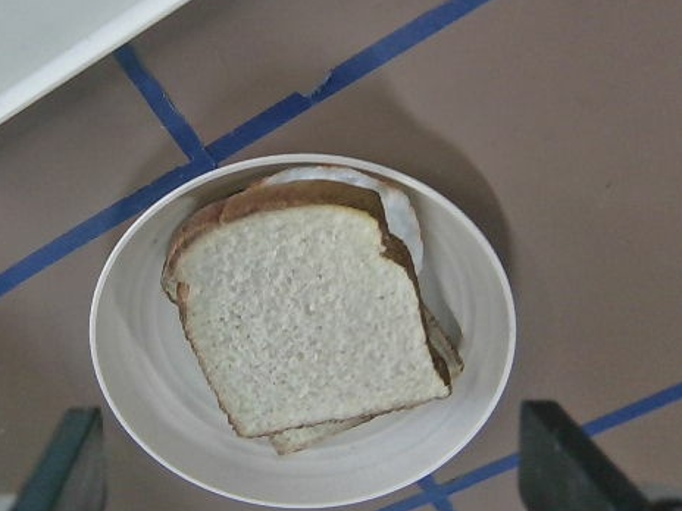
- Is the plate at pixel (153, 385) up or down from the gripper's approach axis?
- Down.
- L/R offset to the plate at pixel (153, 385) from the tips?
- Left: 6.5 cm.
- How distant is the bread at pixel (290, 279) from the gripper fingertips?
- 12.3 cm.
